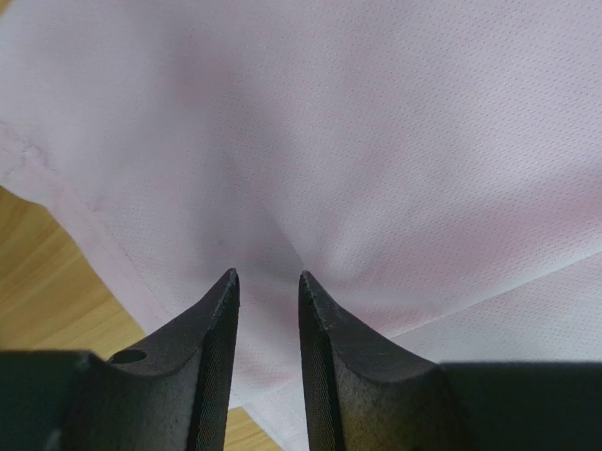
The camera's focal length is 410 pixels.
Question: Depth reading at the surface at (515, 358)?
(A) 0.240m
(B) 0.166m
Answer: (B)

Question: Please give distance of the surface at (599, 329) from the surface at (266, 324).
(A) 0.387m
(B) 0.220m
(C) 0.125m
Answer: (C)

Question: I want to know how far the surface at (64, 316) is from the surface at (542, 248).
(A) 0.705m
(B) 0.194m
(C) 0.370m
(D) 0.102m
Answer: (B)

Question: For the surface at (542, 248) and the surface at (64, 316), whose distance to the camera is larger?
(A) the surface at (64, 316)
(B) the surface at (542, 248)
Answer: (A)

Question: Could you estimate how far the surface at (599, 329) is from the camera?
(A) 0.157m
(B) 0.247m
Answer: (A)

Question: Tell me how far into the scene the surface at (535, 278) sits, measured from the camera.
(A) 0.287m
(B) 0.149m
Answer: (B)

Question: Distance of the surface at (266, 324) from the lens?
(A) 0.168m
(B) 0.090m
Answer: (A)

Question: What's the camera depth reading for the surface at (62, 250)?
(A) 0.029m
(B) 0.052m
(C) 0.160m
(D) 0.091m
Answer: (C)

